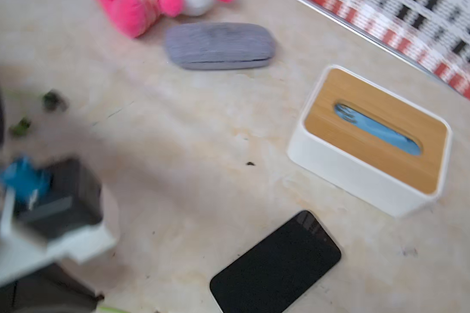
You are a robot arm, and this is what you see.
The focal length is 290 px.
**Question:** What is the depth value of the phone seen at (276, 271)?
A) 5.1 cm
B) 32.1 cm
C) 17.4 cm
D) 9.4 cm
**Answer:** B

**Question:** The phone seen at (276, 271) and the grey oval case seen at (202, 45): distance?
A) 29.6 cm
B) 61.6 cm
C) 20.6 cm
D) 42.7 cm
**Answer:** A

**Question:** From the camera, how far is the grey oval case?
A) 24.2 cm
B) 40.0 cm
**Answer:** B

